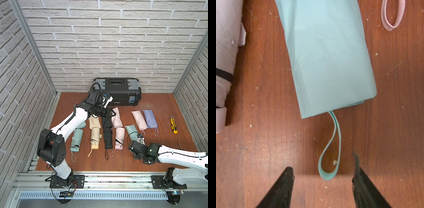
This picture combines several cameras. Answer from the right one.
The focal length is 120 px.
Fingertips to the sleeved mint umbrella near <325, 55>, what's the distance? 90 mm.
